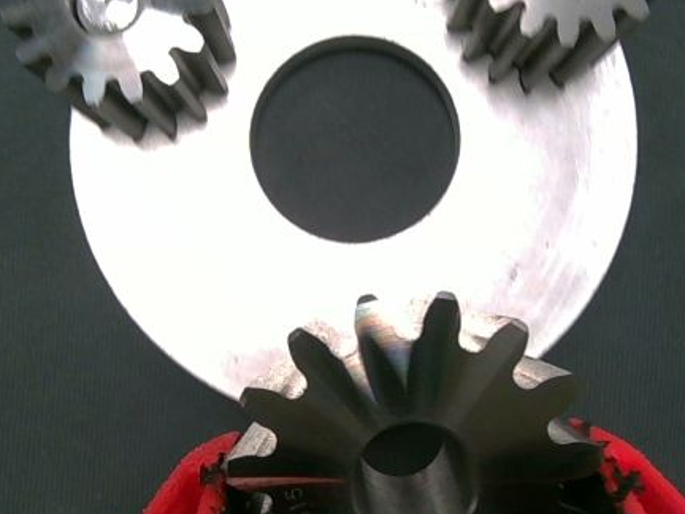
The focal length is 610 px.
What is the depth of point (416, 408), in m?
0.076
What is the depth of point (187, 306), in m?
0.149
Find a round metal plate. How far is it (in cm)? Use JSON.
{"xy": [198, 256], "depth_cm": 14.9}
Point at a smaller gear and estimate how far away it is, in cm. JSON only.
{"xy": [118, 18], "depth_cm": 12.3}
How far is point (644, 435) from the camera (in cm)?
15.6
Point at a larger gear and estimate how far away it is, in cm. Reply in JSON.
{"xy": [435, 481], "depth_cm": 9.0}
